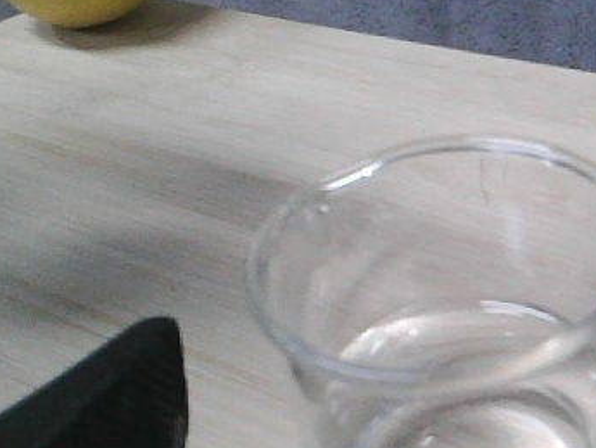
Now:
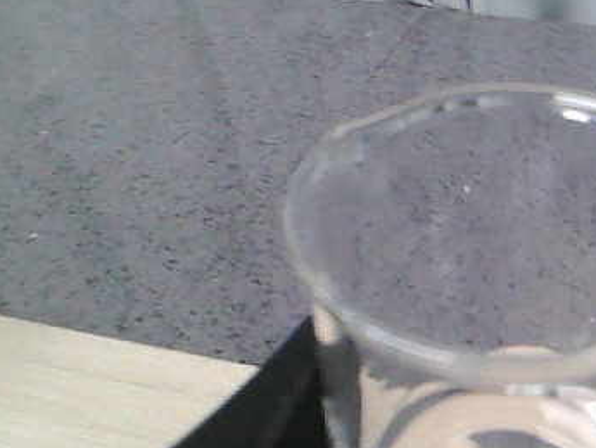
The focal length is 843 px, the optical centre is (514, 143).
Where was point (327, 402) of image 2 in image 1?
on the gripper
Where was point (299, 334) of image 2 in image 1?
on the gripper
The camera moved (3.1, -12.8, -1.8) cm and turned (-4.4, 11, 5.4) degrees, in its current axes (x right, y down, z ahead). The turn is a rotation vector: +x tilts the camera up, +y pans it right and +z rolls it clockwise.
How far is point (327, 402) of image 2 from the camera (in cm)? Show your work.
In image 1: it moves with the camera, so can't triangulate
Depth by eye ≈ 9.9 cm
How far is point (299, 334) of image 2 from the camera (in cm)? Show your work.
In image 1: it moves with the camera, so can't triangulate
Depth by eye ≈ 10.6 cm
